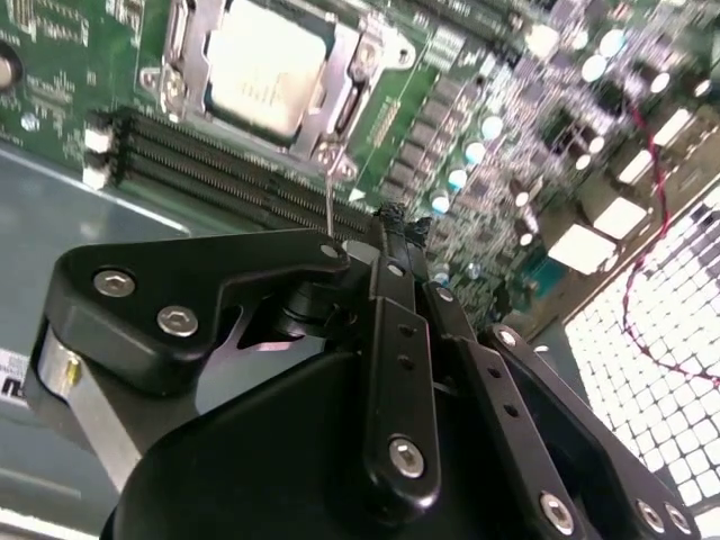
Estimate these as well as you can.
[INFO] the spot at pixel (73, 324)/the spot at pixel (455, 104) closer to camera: The spot at pixel (73, 324).
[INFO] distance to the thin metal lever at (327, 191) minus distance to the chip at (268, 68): 1.4 inches.
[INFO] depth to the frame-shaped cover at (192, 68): 7.1 inches.
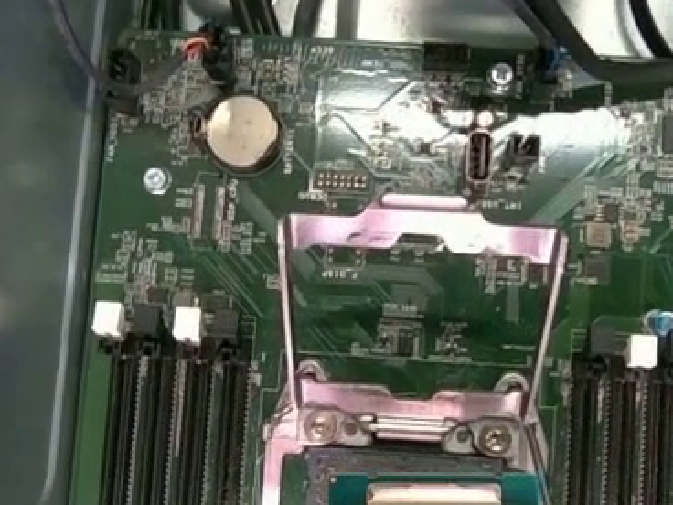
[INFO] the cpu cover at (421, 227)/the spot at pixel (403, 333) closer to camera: The cpu cover at (421, 227).
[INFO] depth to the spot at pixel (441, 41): 8.8 inches.
